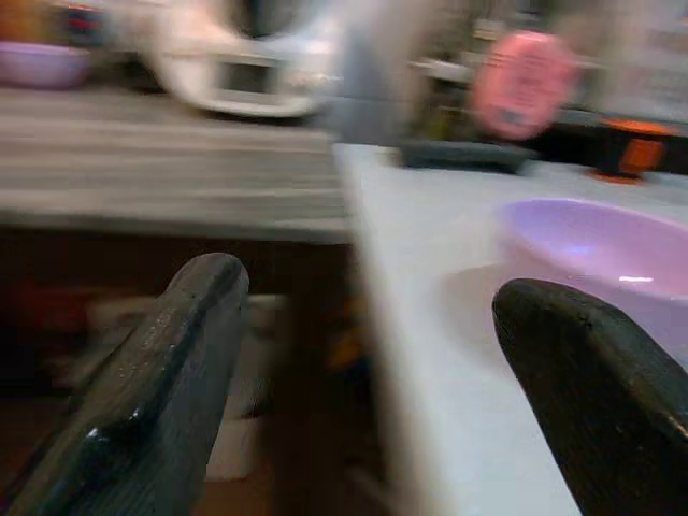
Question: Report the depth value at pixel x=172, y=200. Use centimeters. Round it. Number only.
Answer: 41

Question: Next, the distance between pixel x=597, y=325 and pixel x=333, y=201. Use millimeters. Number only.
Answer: 385

